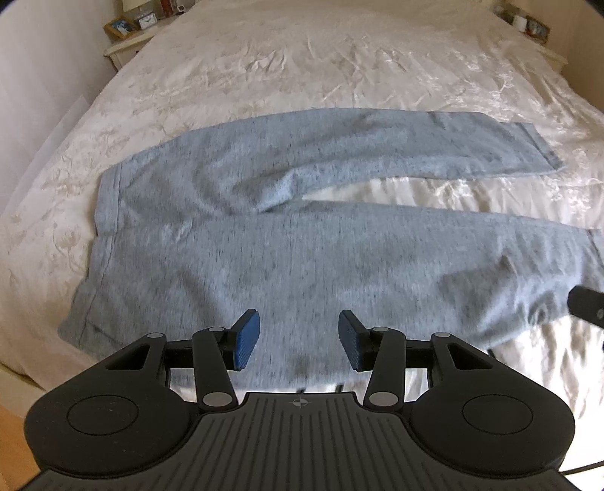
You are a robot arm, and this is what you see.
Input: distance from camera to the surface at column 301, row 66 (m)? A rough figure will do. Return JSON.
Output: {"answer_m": 0.53}
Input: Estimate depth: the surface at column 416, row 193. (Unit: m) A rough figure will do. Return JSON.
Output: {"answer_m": 0.36}
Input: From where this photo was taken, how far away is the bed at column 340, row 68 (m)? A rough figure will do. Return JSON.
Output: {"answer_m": 0.52}
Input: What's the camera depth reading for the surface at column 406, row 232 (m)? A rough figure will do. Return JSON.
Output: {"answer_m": 0.33}
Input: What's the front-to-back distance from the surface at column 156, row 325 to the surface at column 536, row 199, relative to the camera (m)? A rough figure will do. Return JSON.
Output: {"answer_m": 0.09}
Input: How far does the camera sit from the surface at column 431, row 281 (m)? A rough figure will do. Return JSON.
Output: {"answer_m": 0.30}
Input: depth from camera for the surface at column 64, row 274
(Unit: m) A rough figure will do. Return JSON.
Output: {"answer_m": 0.31}
